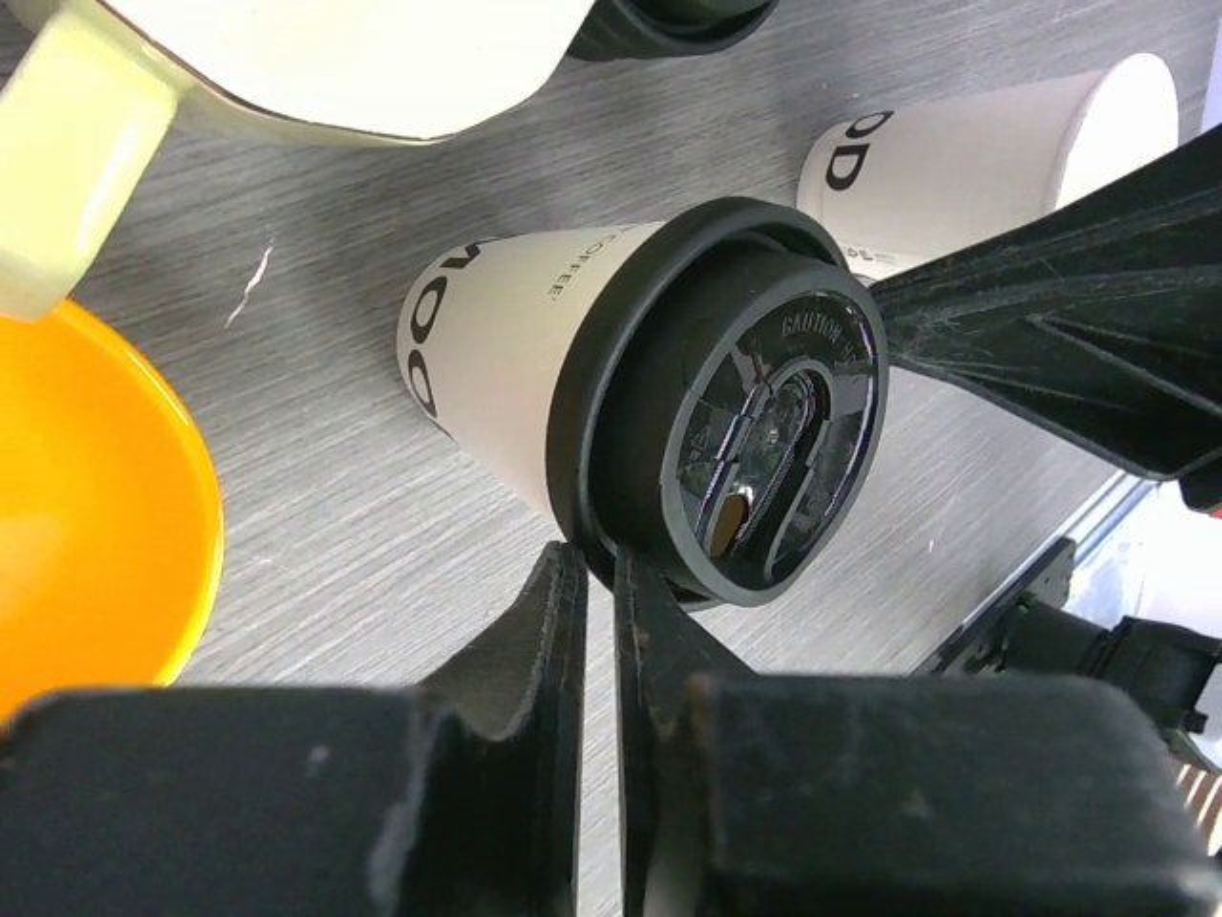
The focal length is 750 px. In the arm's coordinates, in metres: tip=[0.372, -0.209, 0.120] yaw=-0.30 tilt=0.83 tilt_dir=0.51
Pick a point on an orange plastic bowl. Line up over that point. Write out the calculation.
Orange plastic bowl: pixel (111, 533)
Spot straight below the gripper: (389, 435)
Error right in the picture ≈ -0.076 m
Error up in the picture ≈ -0.001 m
Picture right, in the arm's axes = (cos(yaw), sin(yaw)) = (cos(-0.30), sin(-0.30)) = (0.955, -0.296)
Picture up, in the arm's axes = (-sin(yaw), cos(yaw)) = (0.296, 0.955)
Move = error right * picture right + error up * picture up = -0.076 * (0.955, -0.296) + (-0.001) * (0.296, 0.955) = (-0.073, 0.022) m
New position = tip + move = (0.372, -0.209) + (-0.073, 0.022) = (0.299, -0.187) m
Length of the move = sqrt((-0.073)^2 + 0.022^2) = 0.076 m
Lined up before the move (within 0.02 m)? 0.076 >= 0.02, so no
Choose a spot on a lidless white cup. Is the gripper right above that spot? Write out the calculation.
Lidless white cup: pixel (909, 186)
Spot straight below the gripper: (389, 435)
Error right in the picture ≈ 0.176 m
Error up in the picture ≈ 0.075 m
Picture right, in the arm's axes = (cos(yaw), sin(yaw)) = (cos(-0.30), sin(-0.30)) = (0.955, -0.296)
Picture up, in the arm's axes = (-sin(yaw), cos(yaw)) = (0.296, 0.955)
Move = error right * picture right + error up * picture up = 0.176 * (0.955, -0.296) + 0.075 * (0.296, 0.955) = (0.190, 0.020) m
New position = tip + move = (0.372, -0.209) + (0.190, 0.020) = (0.562, -0.189) m
Length of the move = sqrt(0.190^2 + 0.020^2) = 0.191 m
Lined up (within 0.02 m)? 0.191 >= 0.02, so no
